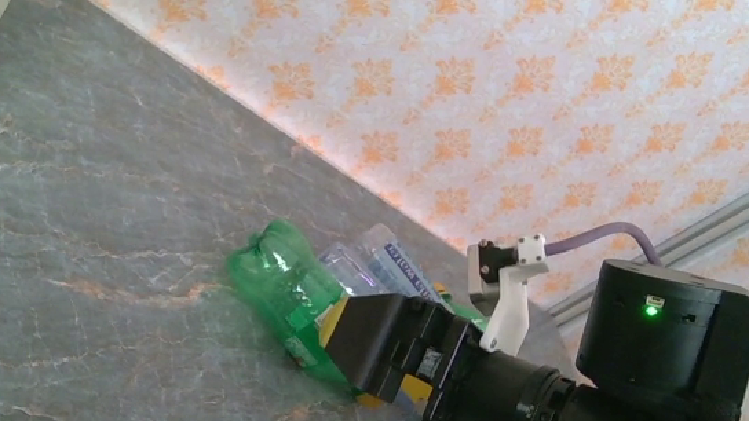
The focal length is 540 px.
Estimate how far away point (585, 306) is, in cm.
91.3
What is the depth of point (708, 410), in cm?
24.4
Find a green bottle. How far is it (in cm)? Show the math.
Position in the image: (280, 278)
Edges: (277, 337), (341, 286)
Size in pixels = √((341 - 277)² + (337 - 286)²) = 82 px
True size ≈ 5.9 cm
Depth = focal length × true size / size in pixels = 540 × 5.9 / 82 = 38.9 cm
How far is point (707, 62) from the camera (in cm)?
63.4
